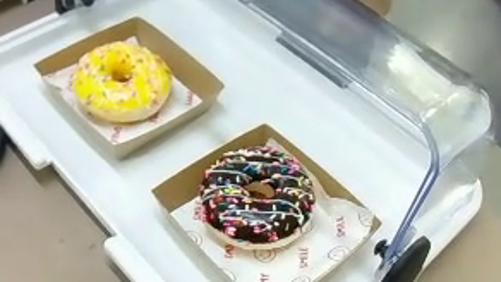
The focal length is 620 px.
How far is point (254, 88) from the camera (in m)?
0.63
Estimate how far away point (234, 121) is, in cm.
59.6
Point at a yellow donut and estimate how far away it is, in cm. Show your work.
Location: (119, 81)
Opposite edges: (72, 82), (170, 82)
Size in pixels = 170 - 72 = 98 px
Real size ≈ 9.2 cm
Distance = focal length * real size / size in pixels = 620 * 9.2 / 98 = 58.2 cm
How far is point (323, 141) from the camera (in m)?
0.58
